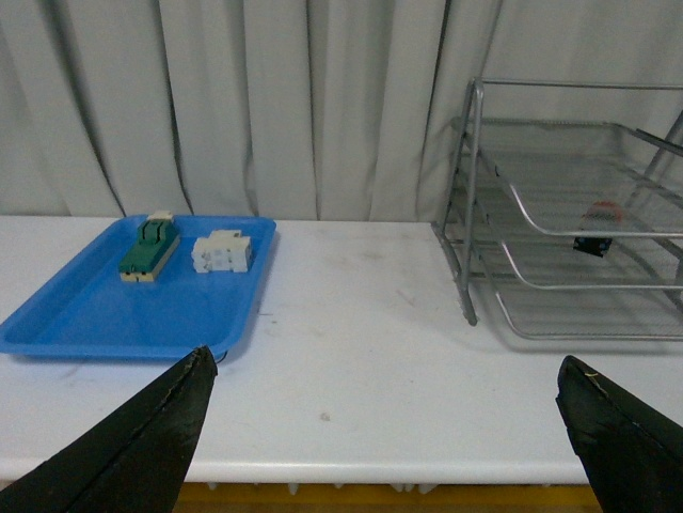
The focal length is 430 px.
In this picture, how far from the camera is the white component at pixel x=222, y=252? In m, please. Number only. 0.603
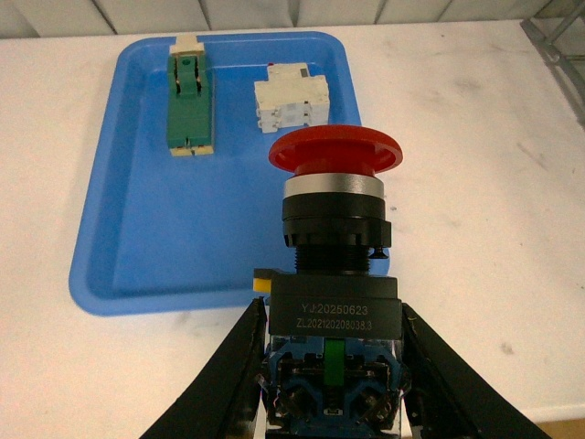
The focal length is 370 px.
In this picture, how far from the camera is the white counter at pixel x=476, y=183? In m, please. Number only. 0.378
